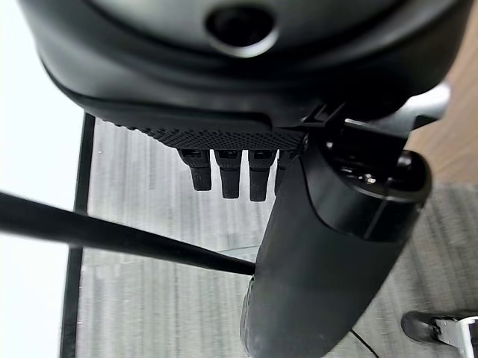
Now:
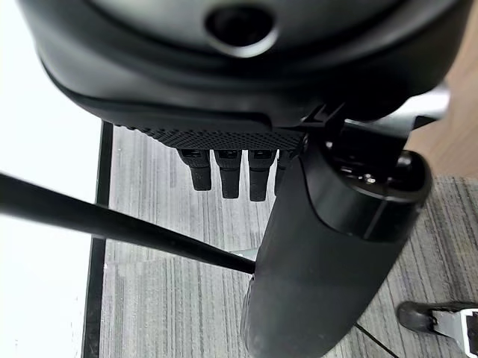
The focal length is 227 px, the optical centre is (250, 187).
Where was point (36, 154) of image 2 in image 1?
[12, 156]
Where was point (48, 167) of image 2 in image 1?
[25, 169]
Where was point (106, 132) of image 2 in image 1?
[87, 134]
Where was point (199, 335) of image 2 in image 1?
[175, 336]
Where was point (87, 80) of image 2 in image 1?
on the gripper
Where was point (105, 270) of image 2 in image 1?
[82, 272]
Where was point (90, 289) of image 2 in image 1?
[67, 292]
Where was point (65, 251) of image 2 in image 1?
[41, 254]
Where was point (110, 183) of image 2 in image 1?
[89, 185]
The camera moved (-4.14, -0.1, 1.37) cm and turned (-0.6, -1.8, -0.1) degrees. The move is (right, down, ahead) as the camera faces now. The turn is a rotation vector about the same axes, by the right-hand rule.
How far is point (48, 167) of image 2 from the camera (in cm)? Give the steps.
Same point in image 1: (25, 169)
Lens distortion: small
Without the rotation = (25, 169) rotated by (0.6, 1.8, 0.1) degrees = (39, 167)
Shift in x = 39 − 48 = -9 px, too small to triangulate
Depth ≈ 59.9 cm
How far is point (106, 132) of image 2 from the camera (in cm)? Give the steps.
Same point in image 1: (87, 134)
Lens distortion: small
Without the rotation = (87, 134) rotated by (0.6, 1.8, 0.1) degrees = (97, 132)
Shift in x = 97 − 106 = -9 px, too small to triangulate
Depth ≈ 78.4 cm
